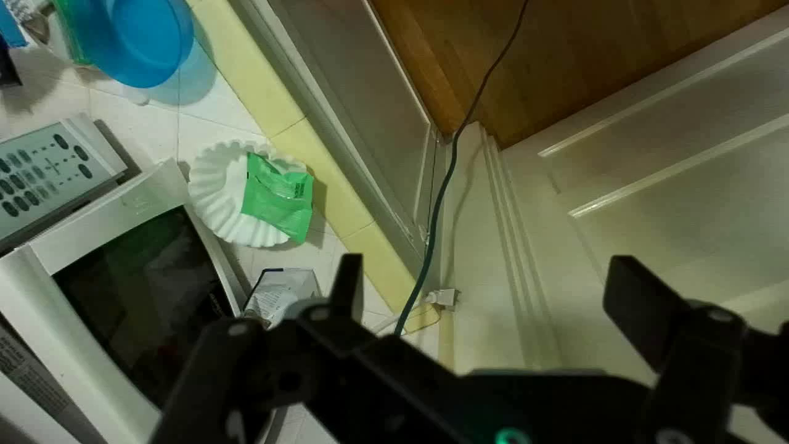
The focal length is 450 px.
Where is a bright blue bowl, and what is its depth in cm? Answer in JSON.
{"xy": [138, 42], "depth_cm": 50.3}
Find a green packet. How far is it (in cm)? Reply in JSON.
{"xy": [277, 197], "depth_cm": 54.1}
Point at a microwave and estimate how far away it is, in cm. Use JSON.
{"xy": [136, 296], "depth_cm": 48.0}
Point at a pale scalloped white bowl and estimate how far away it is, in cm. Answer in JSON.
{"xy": [214, 194], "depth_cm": 56.1}
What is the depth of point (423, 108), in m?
1.303
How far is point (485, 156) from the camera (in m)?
1.123
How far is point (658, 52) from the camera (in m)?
1.281
